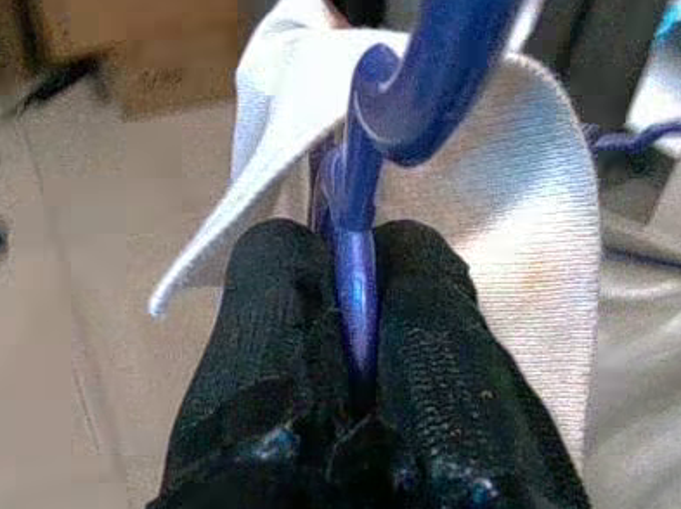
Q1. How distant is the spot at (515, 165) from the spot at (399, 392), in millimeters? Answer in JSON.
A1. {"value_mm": 54}

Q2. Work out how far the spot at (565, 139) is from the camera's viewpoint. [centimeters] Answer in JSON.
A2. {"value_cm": 10.5}

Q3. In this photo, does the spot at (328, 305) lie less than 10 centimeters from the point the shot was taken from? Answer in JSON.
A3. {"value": true}

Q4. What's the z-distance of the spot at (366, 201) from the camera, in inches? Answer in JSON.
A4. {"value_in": 3.1}

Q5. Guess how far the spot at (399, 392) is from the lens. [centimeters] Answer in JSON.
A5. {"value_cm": 6.5}

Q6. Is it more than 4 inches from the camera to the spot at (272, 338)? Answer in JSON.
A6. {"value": false}

